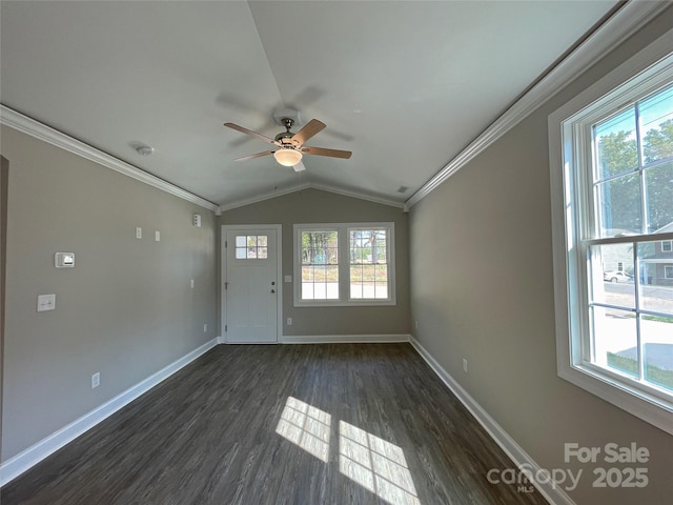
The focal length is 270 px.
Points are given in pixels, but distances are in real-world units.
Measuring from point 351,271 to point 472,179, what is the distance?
280 cm

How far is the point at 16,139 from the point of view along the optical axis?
1889 millimetres

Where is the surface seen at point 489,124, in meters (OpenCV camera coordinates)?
(1.20, -1.00, 2.13)

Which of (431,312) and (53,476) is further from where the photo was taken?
(431,312)

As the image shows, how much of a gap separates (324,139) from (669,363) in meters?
2.89

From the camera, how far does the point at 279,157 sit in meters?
2.31

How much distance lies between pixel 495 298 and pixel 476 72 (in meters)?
1.61

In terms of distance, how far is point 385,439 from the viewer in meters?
2.18

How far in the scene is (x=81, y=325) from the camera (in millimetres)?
2371

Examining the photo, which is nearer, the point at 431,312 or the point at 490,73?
the point at 490,73

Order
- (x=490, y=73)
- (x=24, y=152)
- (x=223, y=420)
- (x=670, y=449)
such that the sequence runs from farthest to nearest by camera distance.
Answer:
1. (x=223, y=420)
2. (x=24, y=152)
3. (x=490, y=73)
4. (x=670, y=449)

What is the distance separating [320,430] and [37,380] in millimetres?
2172

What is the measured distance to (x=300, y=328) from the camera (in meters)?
4.86

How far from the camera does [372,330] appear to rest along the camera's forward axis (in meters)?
4.84

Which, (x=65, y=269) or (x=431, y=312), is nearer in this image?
(x=65, y=269)

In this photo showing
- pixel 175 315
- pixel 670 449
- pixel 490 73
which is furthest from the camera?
pixel 175 315

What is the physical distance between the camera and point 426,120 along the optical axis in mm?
2246

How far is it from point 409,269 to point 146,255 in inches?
153

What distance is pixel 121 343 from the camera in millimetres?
2797

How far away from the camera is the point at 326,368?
3.67m

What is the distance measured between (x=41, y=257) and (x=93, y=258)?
17.7 inches

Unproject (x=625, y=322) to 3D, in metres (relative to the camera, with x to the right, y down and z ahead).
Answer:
(1.38, 0.33, 1.29)

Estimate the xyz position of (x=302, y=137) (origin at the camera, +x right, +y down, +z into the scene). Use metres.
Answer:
(-0.28, -0.93, 2.19)
